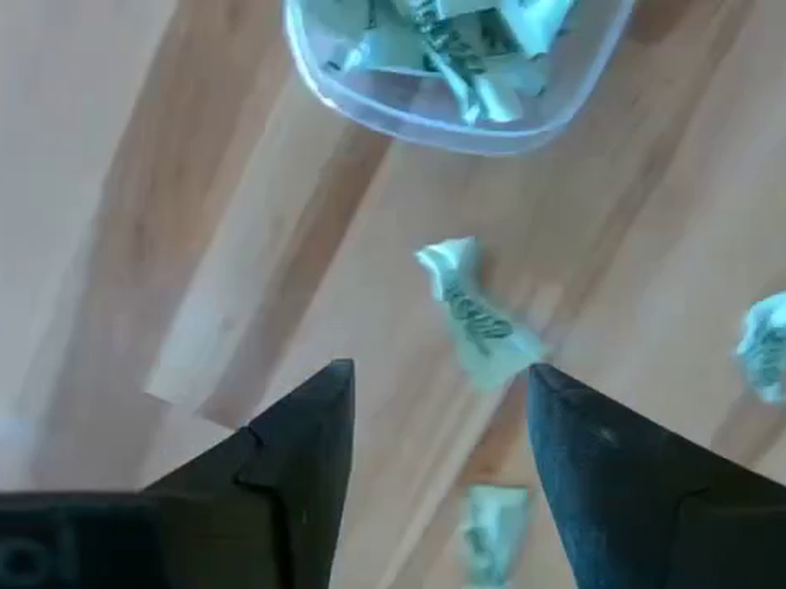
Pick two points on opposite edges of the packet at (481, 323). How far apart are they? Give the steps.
Physical size ≈ 6.3 cm
Endpoints: (432, 246), (514, 374)
Size in pixels = √((514 - 432)² + (374 - 246)²) = 152 px
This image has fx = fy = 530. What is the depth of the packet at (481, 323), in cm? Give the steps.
Depth = focal length × physical size / size in pixels = 530 × 6.3 / 152 = 22.0 cm
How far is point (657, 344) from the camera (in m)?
0.22
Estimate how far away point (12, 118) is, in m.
0.19
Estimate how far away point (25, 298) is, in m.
0.20
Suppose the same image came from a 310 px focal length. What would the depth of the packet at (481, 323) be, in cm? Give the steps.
Depth = focal length × physical size / size in pixels = 310 × 6.3 / 152 = 12.8 cm
